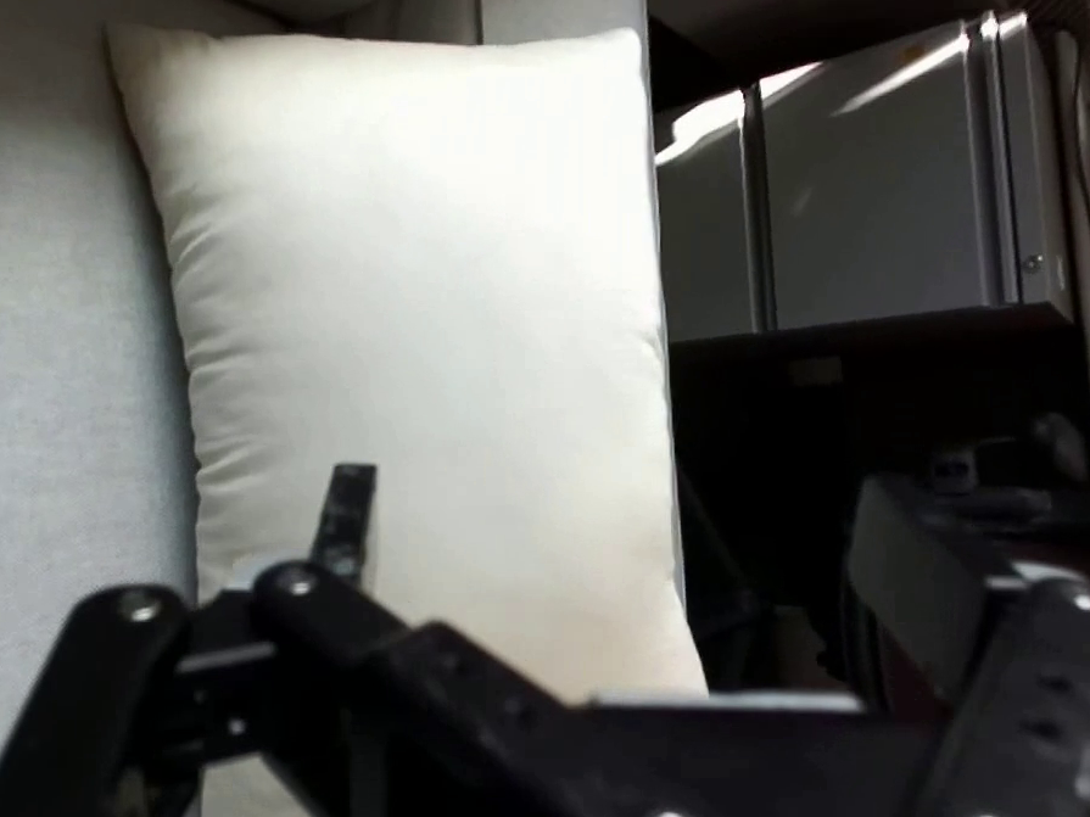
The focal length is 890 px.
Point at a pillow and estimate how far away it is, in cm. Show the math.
Position in the image: (403, 188)
Edges: (189, 380), (661, 335)
Span in the image = √((661 - 189)² + (380 - 335)²) = 474 px
Physical span ≈ 22.8 cm
Depth = focal length × physical span / span in the image = 890 × 22.8 / 474 = 42.8 cm
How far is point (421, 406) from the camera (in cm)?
39.0
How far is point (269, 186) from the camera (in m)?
0.403
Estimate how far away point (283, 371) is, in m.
0.393
